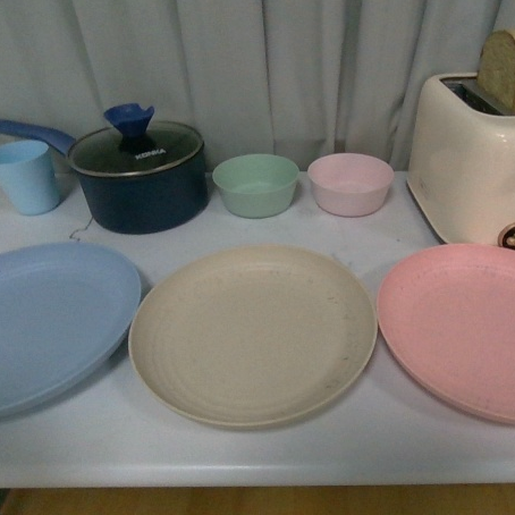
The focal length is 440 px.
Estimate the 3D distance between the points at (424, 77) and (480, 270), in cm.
27.1
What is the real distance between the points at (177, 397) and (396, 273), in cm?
24.8
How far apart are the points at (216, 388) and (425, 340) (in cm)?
20.0
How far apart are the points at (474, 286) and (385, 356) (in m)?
0.159
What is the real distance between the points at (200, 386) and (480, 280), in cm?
32.2
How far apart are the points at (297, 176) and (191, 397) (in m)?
0.343
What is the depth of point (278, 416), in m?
0.344
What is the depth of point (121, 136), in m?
0.571
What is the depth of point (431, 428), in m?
0.365
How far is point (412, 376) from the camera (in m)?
0.377
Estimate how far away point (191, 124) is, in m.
0.631
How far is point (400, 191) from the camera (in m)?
0.654
